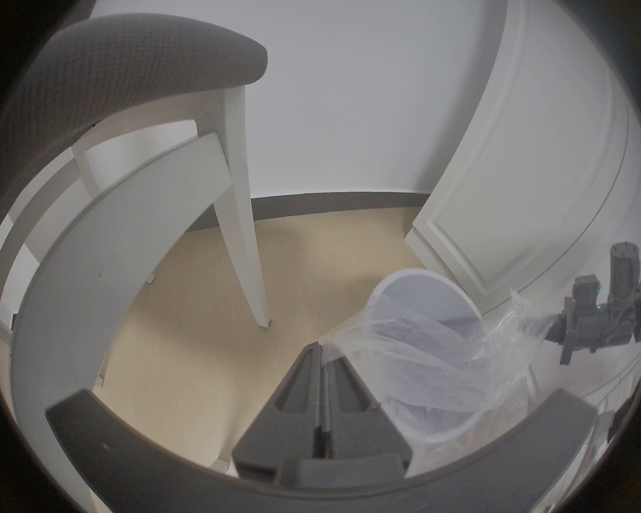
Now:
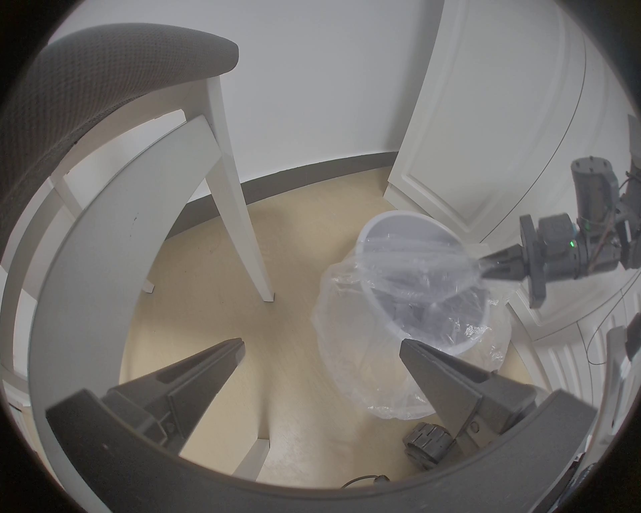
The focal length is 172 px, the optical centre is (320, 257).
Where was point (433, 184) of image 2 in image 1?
[458, 237]
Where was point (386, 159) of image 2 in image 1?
[415, 200]
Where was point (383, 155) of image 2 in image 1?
[413, 195]
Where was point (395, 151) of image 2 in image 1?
[426, 193]
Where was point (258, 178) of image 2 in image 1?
[282, 196]
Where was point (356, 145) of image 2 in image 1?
[386, 180]
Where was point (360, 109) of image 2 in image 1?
[398, 146]
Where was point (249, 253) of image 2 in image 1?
[249, 283]
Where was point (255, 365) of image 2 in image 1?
[233, 387]
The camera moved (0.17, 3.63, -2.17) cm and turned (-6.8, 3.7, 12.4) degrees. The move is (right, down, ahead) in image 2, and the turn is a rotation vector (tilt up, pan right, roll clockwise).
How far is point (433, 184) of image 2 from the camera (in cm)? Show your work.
In image 1: (458, 237)
Lens distortion: too large to triangulate
Depth ≈ 46.8 cm
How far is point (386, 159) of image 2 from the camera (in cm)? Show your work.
In image 1: (415, 200)
Lens distortion: too large to triangulate
Depth ≈ 82.1 cm
